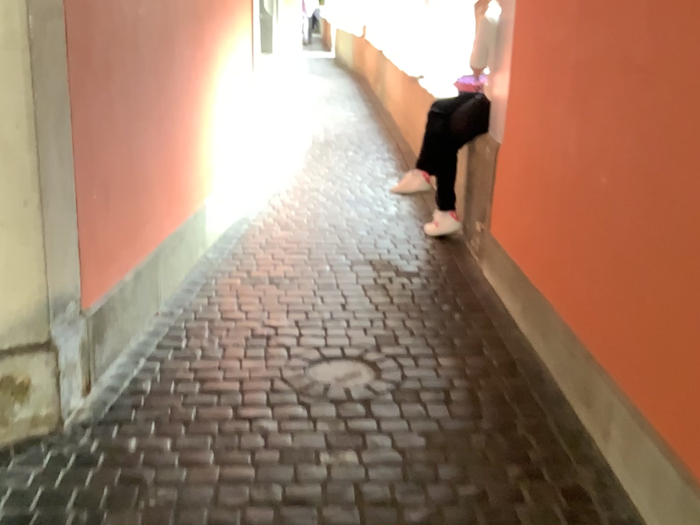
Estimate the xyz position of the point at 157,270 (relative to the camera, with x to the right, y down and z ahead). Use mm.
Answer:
(-808, 31, 3578)

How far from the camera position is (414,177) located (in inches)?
188

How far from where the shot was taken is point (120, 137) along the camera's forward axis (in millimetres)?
3065

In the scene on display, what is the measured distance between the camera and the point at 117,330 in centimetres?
311

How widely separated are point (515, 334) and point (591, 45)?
1242 millimetres

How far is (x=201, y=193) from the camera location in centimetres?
435

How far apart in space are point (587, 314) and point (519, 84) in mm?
1332

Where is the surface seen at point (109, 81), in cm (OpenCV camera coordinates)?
(-83, -62, 291)

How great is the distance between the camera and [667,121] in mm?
2239

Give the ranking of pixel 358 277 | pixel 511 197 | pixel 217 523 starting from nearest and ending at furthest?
pixel 217 523 → pixel 511 197 → pixel 358 277

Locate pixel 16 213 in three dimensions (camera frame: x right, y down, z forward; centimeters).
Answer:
(-95, -14, 241)

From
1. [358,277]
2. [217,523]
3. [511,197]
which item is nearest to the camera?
[217,523]

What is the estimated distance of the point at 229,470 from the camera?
251 centimetres

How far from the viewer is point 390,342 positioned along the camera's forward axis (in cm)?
345

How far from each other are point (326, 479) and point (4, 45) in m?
1.50

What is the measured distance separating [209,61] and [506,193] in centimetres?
164

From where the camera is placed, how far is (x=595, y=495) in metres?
2.44

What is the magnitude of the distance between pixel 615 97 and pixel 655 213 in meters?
0.47

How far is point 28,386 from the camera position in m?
2.54

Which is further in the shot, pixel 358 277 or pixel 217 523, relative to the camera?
pixel 358 277

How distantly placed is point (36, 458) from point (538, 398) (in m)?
1.65
